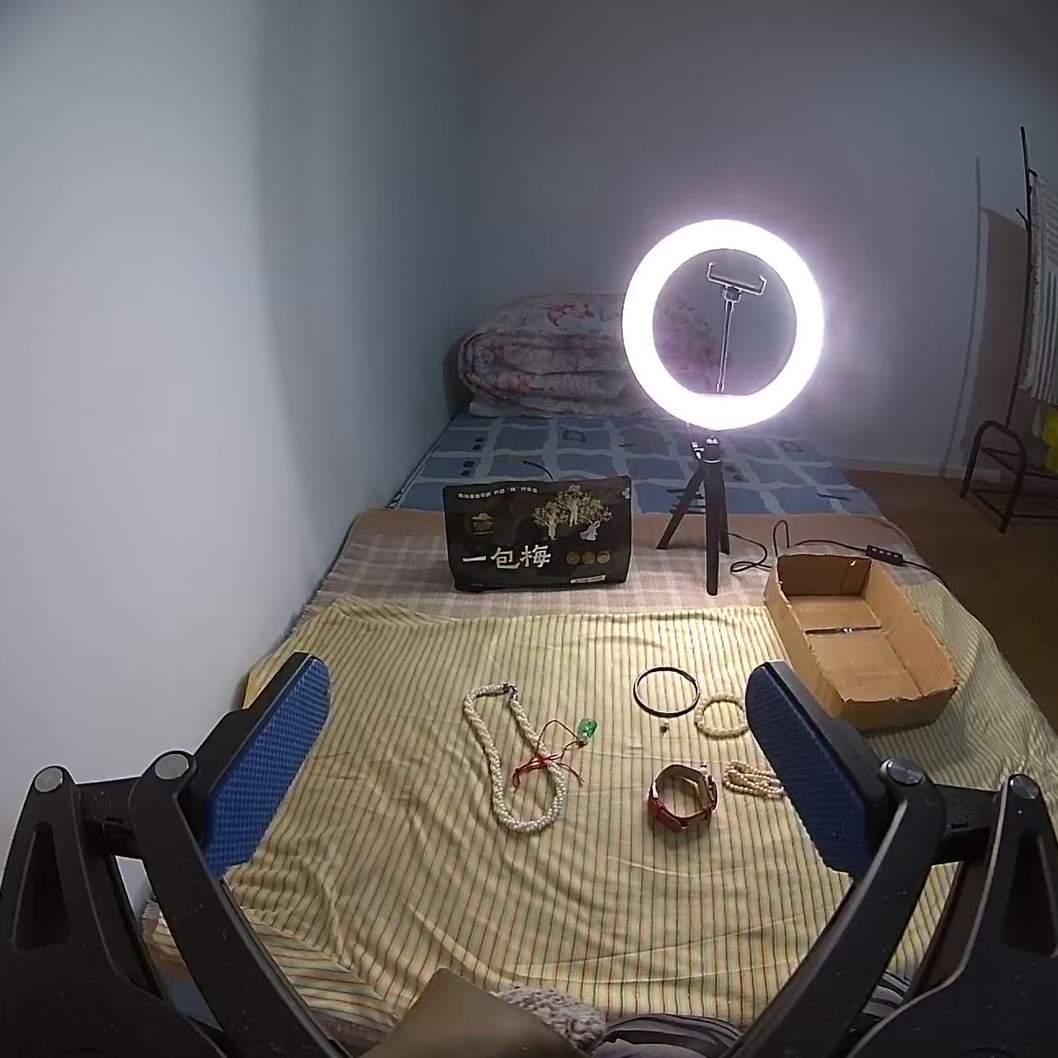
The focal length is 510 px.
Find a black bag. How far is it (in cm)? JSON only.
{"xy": [538, 545], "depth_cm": 64.5}
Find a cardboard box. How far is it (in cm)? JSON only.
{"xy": [858, 647], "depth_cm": 51.6}
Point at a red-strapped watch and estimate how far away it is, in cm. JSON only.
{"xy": [682, 796], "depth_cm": 38.2}
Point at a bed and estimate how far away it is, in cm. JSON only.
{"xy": [383, 828], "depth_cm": 35.6}
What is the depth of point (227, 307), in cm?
43.2
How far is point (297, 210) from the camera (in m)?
0.526
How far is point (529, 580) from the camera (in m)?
0.660
